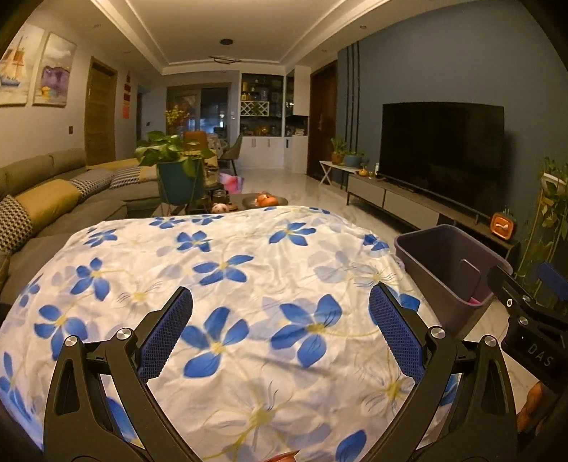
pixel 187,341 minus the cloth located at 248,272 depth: -11.9 centimetres
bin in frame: Yes
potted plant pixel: 175,167
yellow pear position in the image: Yellow pear not found
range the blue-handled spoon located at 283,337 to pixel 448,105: Blue-handled spoon not found
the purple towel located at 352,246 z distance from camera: Not in frame
